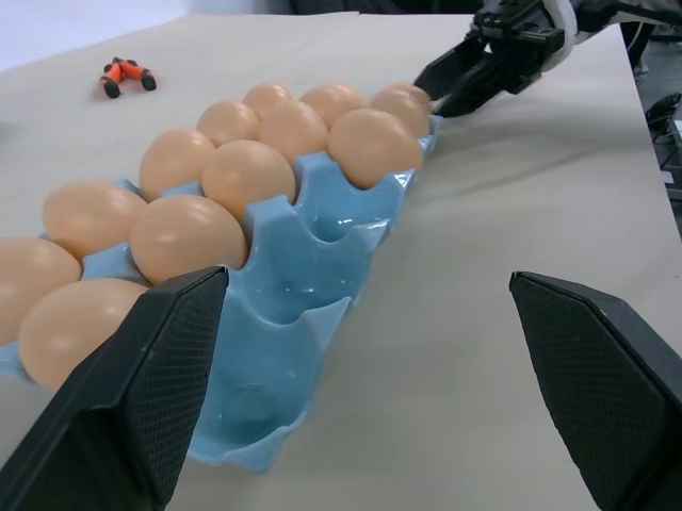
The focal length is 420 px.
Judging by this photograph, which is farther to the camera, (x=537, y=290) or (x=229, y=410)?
(x=229, y=410)

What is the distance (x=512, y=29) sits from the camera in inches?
10.69

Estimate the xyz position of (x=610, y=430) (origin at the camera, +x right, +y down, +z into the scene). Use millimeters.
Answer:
(43, 28, 67)

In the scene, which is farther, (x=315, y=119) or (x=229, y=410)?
(x=315, y=119)

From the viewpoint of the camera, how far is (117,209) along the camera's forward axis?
0.173 m

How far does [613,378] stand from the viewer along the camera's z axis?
0.216ft

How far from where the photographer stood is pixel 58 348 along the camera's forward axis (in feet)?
0.389

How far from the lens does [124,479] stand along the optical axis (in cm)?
6.0

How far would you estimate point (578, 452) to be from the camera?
75 mm

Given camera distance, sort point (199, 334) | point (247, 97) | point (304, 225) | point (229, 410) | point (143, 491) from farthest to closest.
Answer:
point (247, 97)
point (304, 225)
point (229, 410)
point (199, 334)
point (143, 491)

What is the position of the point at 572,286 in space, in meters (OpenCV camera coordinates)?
(0.047, 0.006, 0.084)

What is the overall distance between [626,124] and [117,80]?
0.511 m

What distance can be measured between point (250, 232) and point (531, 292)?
0.114m

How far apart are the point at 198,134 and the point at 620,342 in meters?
0.202

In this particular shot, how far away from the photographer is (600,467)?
0.069 m

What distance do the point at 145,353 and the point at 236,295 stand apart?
81 millimetres

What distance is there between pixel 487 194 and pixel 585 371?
0.188 m

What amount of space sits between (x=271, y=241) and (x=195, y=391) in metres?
0.097

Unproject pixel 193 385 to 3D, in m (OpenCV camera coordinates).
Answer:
(-0.028, 0.025, 0.080)

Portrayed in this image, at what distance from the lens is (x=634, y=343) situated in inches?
2.53

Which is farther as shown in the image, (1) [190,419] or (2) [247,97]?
(2) [247,97]

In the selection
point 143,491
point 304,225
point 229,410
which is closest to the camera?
point 143,491

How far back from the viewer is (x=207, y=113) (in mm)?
237
